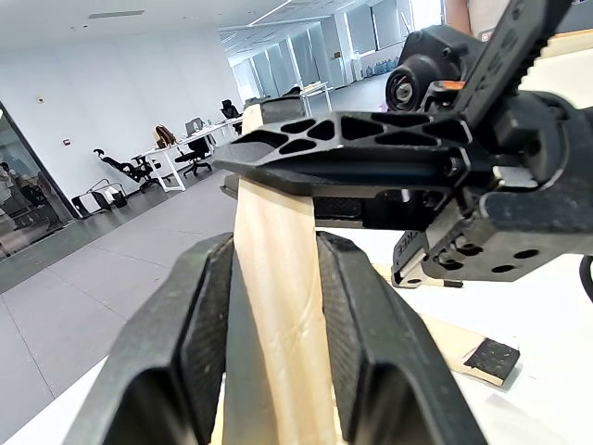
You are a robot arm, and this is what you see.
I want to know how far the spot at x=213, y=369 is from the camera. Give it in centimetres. About 7 centimetres from the camera.
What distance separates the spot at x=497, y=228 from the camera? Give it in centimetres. It's roughly 9 centimetres from the lens.
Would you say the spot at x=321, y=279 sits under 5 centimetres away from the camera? no
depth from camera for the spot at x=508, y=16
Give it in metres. Depth: 0.09 metres.
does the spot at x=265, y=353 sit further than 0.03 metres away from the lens yes
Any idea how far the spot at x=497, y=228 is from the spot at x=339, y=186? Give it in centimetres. Roughly 5 centimetres.
